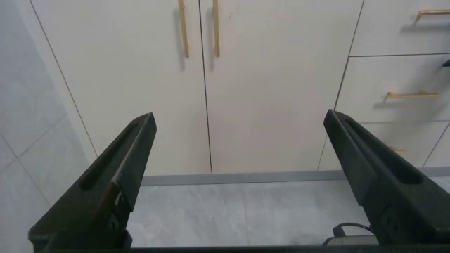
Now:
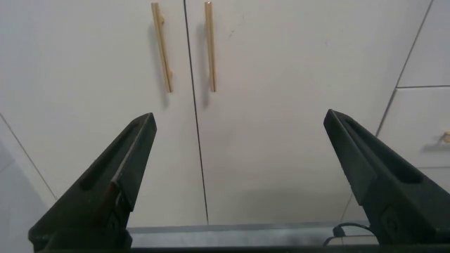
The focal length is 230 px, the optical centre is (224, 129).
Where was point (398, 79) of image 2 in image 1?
[349, 49]
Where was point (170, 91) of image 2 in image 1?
[187, 56]
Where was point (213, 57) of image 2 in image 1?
[217, 32]
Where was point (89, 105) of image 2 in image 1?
[129, 68]
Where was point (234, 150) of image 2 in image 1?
[232, 105]
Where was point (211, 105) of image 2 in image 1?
[215, 68]
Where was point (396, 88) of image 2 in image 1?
[349, 57]
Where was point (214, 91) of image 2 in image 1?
[218, 56]
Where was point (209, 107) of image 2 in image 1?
[214, 69]
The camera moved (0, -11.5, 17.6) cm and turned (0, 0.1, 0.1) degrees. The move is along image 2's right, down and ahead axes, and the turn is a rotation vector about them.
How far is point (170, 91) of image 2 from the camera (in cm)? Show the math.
Same point in image 1: (187, 56)
Lens distortion: small
With the camera's turn undone = (187, 56) rotated by (0, -0.1, -0.1) degrees = (186, 56)
Disparity in y = 56 − 91 = -35 px
Pixels from centre = 56 − 129 = -73 px
Depth = (focal length × move down − pixels from centre × move ahead) ÷ disparity = (230 × (-11.5) − (-73) × 17.6) ÷ (-35) = (-2645 − (-1284.8)) ÷ (-35) = -1360.2 ÷ (-35) = 38.9 cm
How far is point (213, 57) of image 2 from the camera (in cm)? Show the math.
Same point in image 1: (217, 32)
Lens distortion: small
With the camera's turn undone = (217, 32) rotated by (0, -0.1, -0.1) degrees = (216, 32)
Disparity in y = 32 − 57 = -25 px
Pixels from centre = 32 − 129 = -97 px
Depth = (focal length × move down − pixels from centre × move ahead) ÷ disparity = (230 × (-11.5) − (-97) × 17.6) ÷ (-25) = (-2645 − (-1707.2)) ÷ (-25) = -937.8 ÷ (-25) = 37.5 cm
